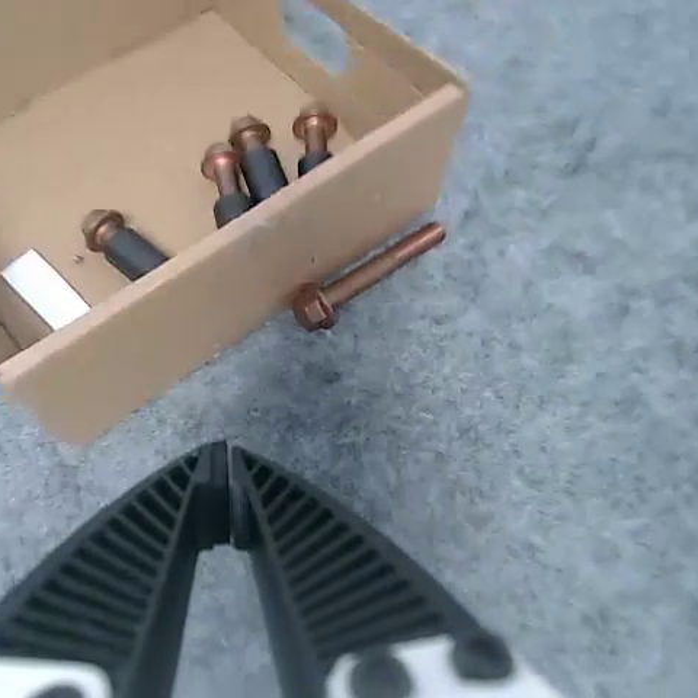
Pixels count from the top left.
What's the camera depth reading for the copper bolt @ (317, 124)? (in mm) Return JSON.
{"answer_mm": 304}
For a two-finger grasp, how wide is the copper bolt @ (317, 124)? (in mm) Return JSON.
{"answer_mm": 19}
